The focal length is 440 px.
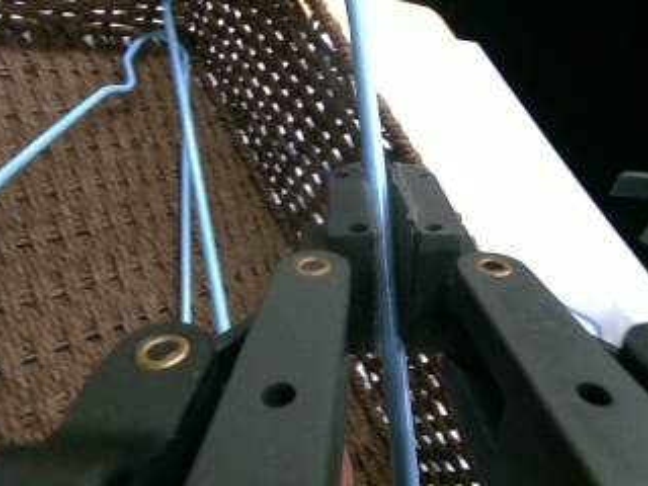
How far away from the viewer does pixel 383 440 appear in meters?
0.25

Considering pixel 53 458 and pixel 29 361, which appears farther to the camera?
pixel 29 361

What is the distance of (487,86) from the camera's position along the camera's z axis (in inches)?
24.82

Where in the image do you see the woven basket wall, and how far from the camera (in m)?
(75, 221), 0.225 m

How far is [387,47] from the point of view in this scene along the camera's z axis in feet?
1.72

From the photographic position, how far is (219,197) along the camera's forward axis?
10.91 inches

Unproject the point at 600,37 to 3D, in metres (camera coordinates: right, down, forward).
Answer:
(0.776, -0.578, 1.175)

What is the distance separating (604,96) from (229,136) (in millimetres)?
1287

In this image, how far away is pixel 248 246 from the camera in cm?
27.1

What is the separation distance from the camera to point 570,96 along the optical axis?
1.26 meters

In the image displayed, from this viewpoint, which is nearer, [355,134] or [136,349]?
[136,349]

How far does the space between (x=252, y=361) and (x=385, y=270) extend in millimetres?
46

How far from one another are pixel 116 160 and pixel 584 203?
60.6 centimetres

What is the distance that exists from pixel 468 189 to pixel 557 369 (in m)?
0.42

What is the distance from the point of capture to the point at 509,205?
483 millimetres

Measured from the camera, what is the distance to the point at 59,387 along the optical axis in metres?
0.19

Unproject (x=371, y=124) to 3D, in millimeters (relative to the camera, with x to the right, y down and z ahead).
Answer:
(12, -30, 110)

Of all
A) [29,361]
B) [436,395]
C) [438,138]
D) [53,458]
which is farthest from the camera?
[438,138]
